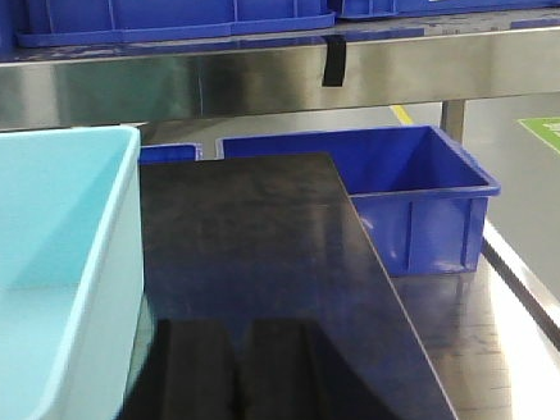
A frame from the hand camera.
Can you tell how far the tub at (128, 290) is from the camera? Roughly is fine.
12 in
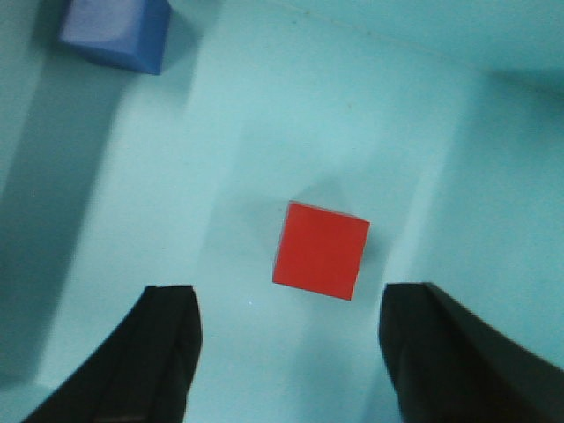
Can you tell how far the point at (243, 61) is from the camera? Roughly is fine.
9 in
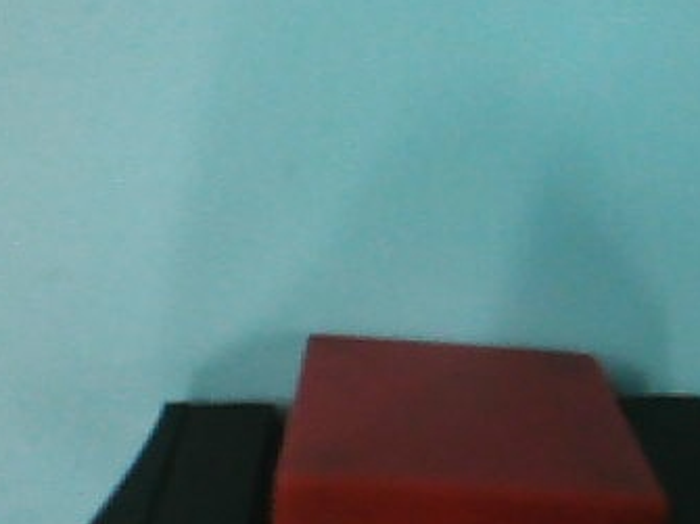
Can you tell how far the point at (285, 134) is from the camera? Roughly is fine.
5 in
